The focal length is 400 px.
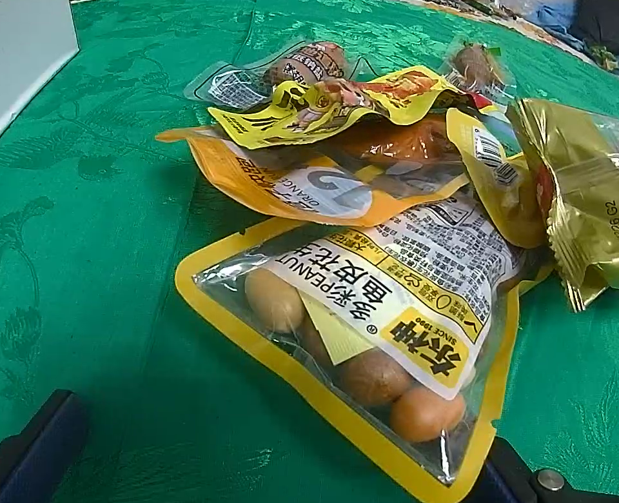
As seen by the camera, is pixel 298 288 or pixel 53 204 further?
pixel 53 204

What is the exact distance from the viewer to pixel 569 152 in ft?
0.366

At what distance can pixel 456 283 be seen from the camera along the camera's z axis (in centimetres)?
10.9

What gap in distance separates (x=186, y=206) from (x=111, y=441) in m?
0.098

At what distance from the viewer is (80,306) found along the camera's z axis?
12.3 cm

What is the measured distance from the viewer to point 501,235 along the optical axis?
0.132 metres

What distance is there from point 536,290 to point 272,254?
115 mm

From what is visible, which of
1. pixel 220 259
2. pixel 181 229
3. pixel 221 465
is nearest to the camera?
pixel 221 465

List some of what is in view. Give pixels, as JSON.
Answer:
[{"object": "yellow-edged clear peanut pouch", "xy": [369, 325]}]

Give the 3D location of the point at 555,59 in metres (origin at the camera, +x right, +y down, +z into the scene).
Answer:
(0.340, -0.260, 0.415)

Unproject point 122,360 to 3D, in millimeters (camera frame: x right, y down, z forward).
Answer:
(-59, 34, 113)

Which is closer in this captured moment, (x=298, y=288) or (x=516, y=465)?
(x=516, y=465)

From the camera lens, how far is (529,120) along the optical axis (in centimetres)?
11.8

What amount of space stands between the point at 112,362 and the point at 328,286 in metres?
0.072

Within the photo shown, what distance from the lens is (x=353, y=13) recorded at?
36.9cm

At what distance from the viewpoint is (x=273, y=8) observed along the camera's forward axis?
358 mm

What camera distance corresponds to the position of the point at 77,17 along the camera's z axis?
0.350m

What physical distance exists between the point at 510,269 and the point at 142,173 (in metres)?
0.160
